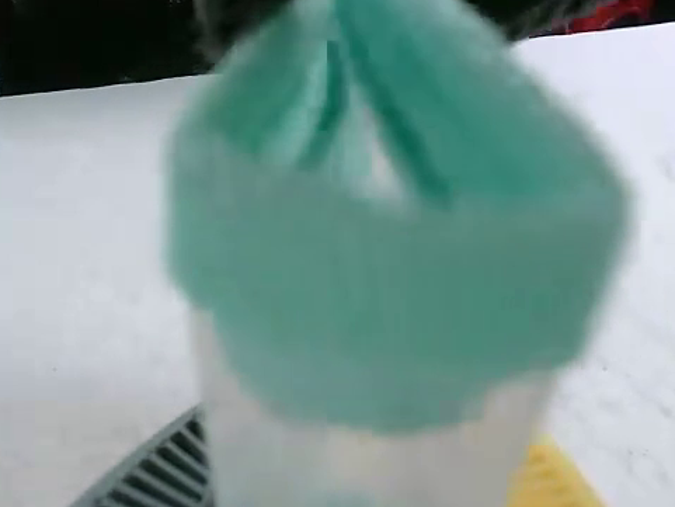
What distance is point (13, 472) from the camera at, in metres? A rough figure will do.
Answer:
approximately 0.24 metres
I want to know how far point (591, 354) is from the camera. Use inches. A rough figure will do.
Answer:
approximately 12 inches
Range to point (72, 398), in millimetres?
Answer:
approximately 267 millimetres
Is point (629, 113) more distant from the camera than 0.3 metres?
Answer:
yep
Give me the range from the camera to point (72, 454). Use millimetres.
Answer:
approximately 248 millimetres
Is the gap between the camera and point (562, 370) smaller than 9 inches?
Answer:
nope
